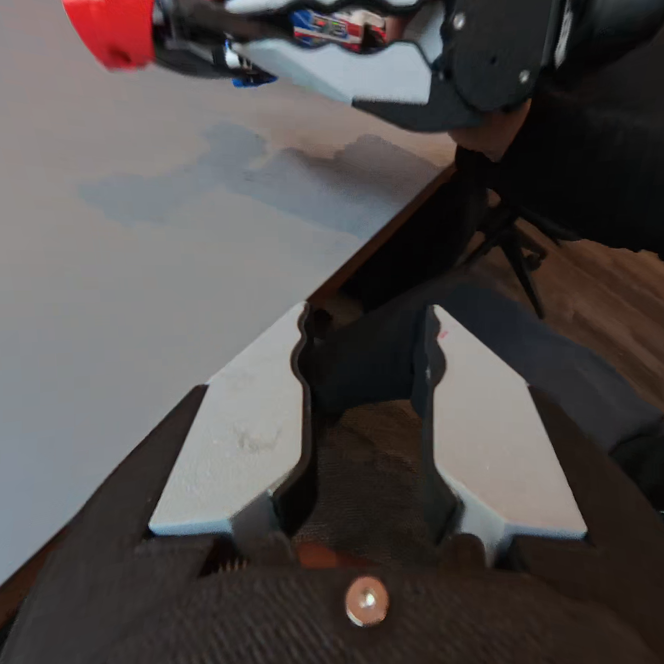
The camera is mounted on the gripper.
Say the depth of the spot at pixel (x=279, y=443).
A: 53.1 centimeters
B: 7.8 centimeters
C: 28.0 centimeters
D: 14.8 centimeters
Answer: B: 7.8 centimeters
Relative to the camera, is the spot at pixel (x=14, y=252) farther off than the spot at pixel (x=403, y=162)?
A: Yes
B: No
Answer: B: No
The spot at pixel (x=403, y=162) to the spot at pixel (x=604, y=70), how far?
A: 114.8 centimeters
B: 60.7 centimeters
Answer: A: 114.8 centimeters
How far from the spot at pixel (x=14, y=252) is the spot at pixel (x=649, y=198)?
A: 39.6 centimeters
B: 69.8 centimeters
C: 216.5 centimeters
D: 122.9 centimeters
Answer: A: 39.6 centimeters
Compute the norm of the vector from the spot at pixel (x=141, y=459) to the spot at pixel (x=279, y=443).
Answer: 2.7 centimeters
